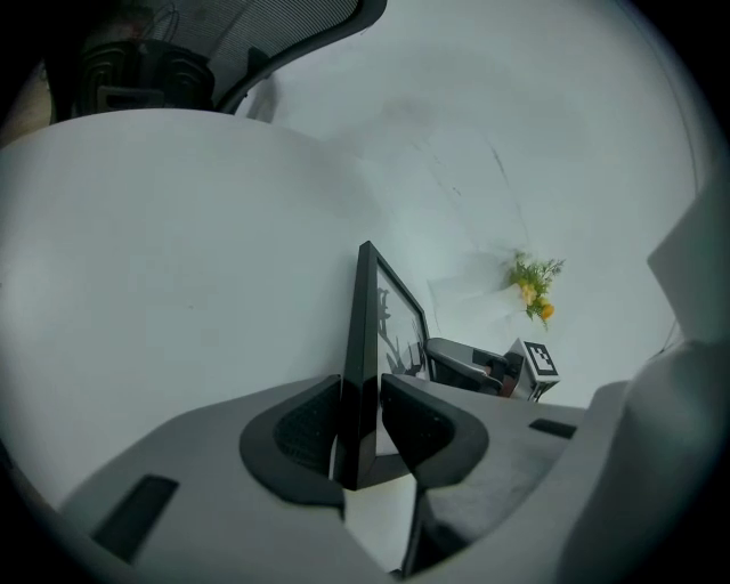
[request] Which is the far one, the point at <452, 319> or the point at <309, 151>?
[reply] the point at <452, 319>
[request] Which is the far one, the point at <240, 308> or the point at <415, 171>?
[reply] the point at <415, 171>
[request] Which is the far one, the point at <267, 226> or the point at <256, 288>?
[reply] the point at <267, 226>
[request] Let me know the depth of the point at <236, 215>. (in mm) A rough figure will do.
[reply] ~105 millimetres
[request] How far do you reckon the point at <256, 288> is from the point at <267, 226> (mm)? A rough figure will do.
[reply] ~54 millimetres
